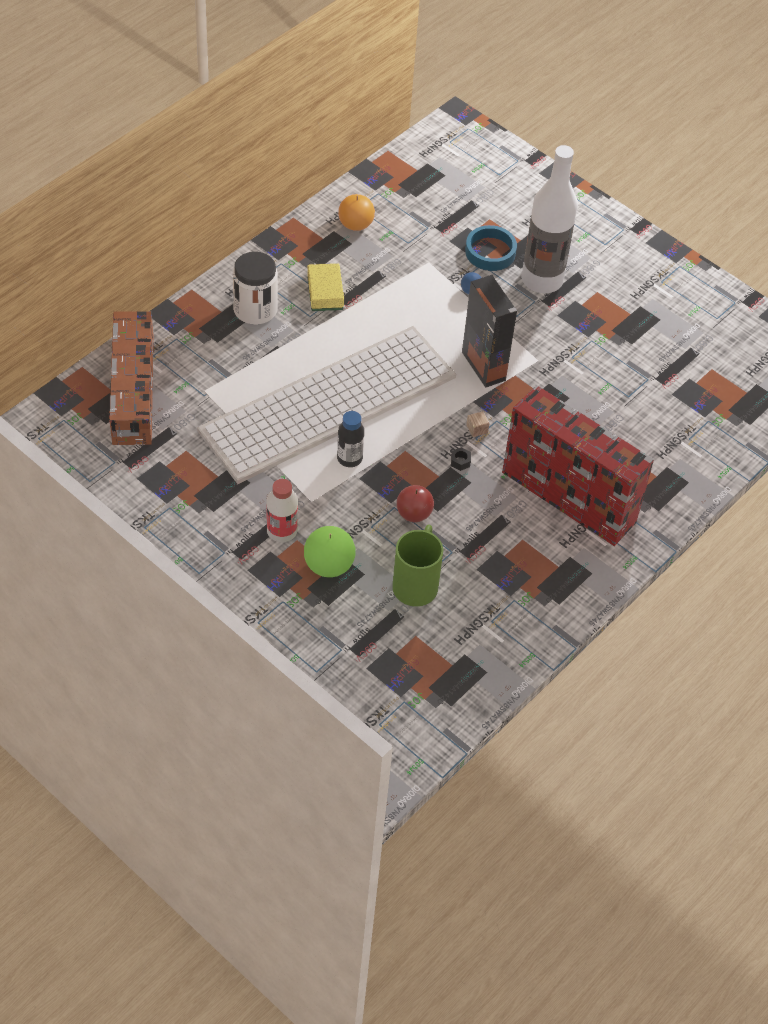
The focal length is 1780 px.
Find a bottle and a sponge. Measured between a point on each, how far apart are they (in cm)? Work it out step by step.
Bottle: at (282, 511), depth ≈ 276.0 cm
Sponge: at (325, 287), depth ≈ 311.6 cm
Gap across the image ≈ 39.6 cm
Depth gap = 311.6 − 276.0 = 35.6 cm
Total distance = √(gap across the image² + depth gap²) = √(39.6² + 35.6²) = 53.2 cm
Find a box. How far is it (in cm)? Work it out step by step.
Pixel: (131, 378)
Edge pixels: (111, 377), (152, 378)
Size in pixels = √((152 − 111)² + (378 − 377)²) = 41 px
Physical size ≈ 6.7 cm
Depth = focal length × physical size ÷ size in pixels = 1780 × 6.7 ÷ 41 = 290.9 cm
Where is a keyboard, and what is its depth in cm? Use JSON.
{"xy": [324, 403], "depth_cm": 297.5}
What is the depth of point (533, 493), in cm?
290.8
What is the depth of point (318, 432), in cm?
293.8
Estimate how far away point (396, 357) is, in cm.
304.3
